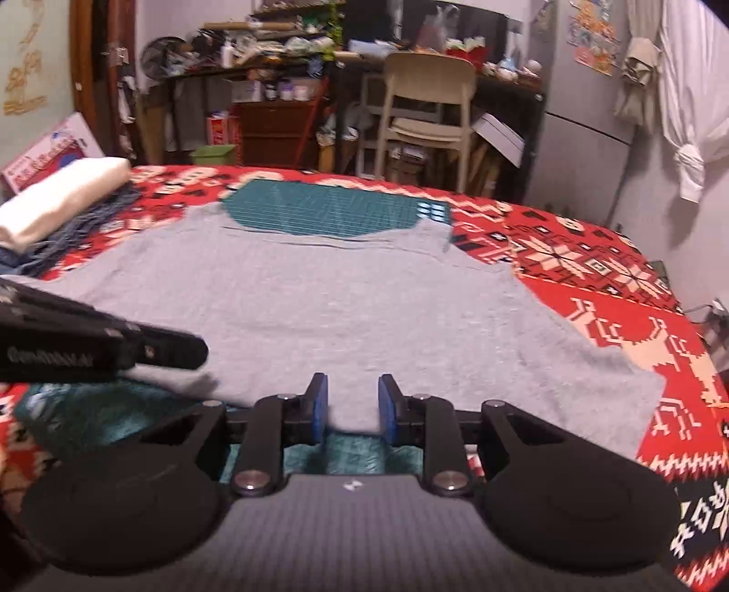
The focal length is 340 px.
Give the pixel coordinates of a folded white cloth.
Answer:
[59, 191]

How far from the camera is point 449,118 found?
1.618 metres

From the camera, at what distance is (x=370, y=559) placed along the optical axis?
1.48 inches

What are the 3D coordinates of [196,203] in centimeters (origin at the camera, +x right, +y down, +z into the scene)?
(-21.3, -13.0, 41.6)

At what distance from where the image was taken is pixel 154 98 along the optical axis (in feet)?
6.398

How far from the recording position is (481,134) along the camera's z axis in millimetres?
1351

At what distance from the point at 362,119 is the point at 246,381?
1813mm

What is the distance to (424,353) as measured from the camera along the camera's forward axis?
21.4cm

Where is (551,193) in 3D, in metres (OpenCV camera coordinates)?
(0.962, -0.508, 1.372)

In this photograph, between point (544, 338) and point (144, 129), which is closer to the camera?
point (544, 338)

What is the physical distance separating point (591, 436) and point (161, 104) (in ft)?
9.468

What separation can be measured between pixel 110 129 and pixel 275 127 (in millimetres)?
1024

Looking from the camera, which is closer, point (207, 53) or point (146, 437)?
point (146, 437)

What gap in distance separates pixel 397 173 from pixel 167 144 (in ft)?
6.215

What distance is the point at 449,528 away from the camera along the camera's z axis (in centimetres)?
4.3

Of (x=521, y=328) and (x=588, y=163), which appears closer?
(x=521, y=328)

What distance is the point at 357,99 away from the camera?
1.665 metres

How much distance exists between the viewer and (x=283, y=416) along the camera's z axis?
0.086 metres
